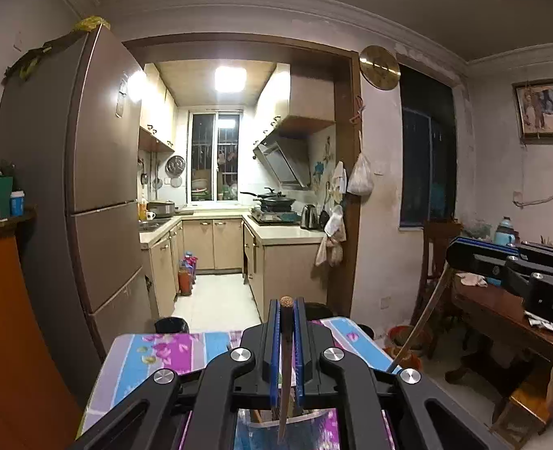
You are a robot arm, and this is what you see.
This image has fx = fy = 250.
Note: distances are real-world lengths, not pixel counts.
Let me check the distance from pixel (163,250) to pixel (323,365). Roughly is fine. Tell me briefly.
Answer:
Just about 2.1 m.
Can you tell how far pixel (160,170) is from the camera? Roughly is fine. Tell me briefly.
Answer:
I'd say 3.2 m.
How far does the camera sit from the blue utensil holder at (299,437)? Roughly is fine. Use a full sentence.
Answer:
The camera is 0.3 m from the blue utensil holder at (299,437).
Camera distance of pixel (440,202)? Roughly is fine. Tell me briefly.
Answer:
Close to 1.9 m.
